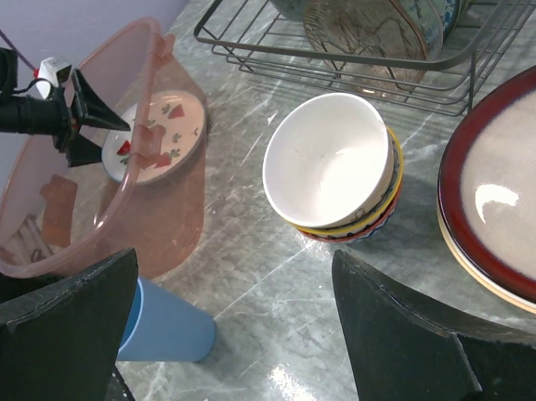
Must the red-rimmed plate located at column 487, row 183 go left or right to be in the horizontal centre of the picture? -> Left.
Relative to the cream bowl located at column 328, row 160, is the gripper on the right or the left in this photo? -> Left.
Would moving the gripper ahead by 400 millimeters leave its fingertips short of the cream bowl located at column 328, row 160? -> No.
